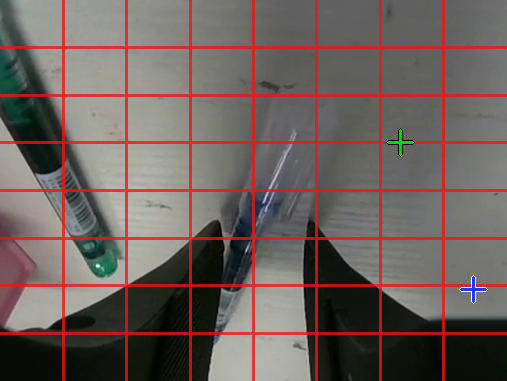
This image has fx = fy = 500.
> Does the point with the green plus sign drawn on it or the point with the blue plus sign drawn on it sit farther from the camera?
point with the blue plus sign drawn on it
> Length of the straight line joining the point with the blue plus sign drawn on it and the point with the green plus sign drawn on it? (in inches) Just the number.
2.8
